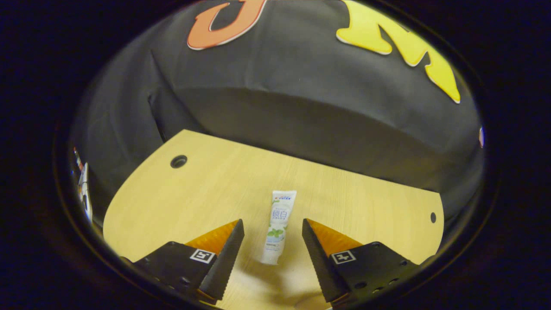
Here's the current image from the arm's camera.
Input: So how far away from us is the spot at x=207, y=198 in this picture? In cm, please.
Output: Roughly 25.9cm.
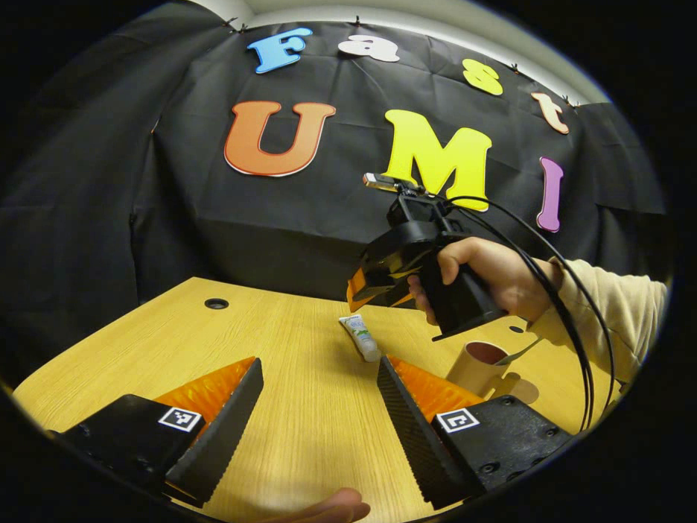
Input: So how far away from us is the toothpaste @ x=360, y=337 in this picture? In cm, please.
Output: Roughly 39.2cm.
